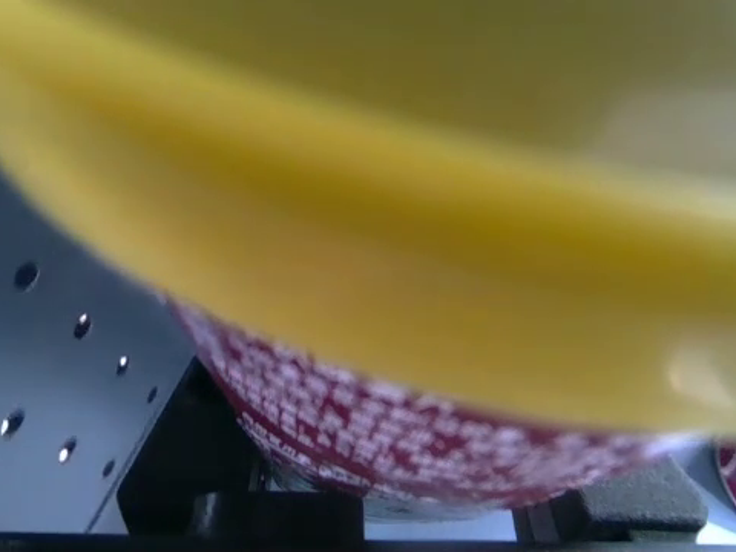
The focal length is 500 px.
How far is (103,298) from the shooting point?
0.121 m

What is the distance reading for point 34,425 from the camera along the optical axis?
4.38 inches

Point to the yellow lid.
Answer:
[385, 183]

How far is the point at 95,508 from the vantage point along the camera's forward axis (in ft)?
0.485

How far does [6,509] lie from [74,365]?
3.5 centimetres

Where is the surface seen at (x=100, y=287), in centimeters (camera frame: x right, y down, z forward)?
(-6.5, 0.3, 12.0)

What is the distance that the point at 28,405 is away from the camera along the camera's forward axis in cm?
10.7

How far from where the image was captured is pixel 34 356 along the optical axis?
4.13 inches

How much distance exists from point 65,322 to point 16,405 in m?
0.020

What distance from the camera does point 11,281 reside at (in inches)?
3.64

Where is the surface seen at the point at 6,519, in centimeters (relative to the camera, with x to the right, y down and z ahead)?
(-8.4, 5.7, 11.2)

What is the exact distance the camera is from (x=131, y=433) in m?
0.155

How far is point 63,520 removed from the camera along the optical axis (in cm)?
13.3
